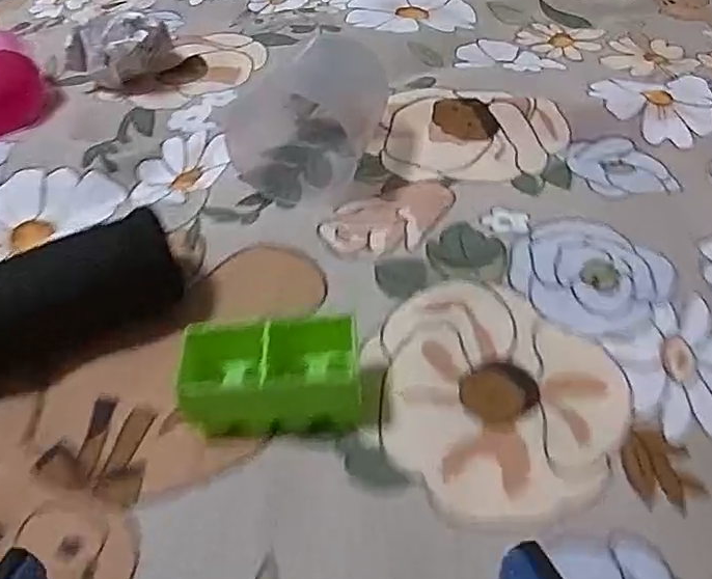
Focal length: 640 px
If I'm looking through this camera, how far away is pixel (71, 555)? 127mm or so.
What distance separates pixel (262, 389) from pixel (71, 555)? I'd say 60mm.
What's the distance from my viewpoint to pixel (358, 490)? Its depth is about 139mm.
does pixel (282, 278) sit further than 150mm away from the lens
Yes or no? yes
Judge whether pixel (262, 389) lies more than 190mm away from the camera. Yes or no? no
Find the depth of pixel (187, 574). Its depth is about 124mm.
